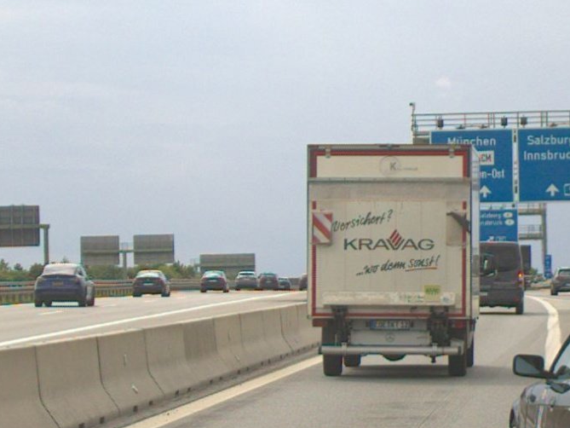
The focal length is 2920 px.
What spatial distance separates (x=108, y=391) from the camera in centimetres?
2784

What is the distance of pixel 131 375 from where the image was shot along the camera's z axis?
29.4 meters

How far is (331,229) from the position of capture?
38.4m

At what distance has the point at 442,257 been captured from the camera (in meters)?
38.0

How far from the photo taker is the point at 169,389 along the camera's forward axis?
1232 inches

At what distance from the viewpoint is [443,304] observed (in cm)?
3809

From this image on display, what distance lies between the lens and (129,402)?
1124 inches

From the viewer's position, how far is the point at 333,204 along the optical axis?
38.4m

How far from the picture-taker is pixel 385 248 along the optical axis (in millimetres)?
38159
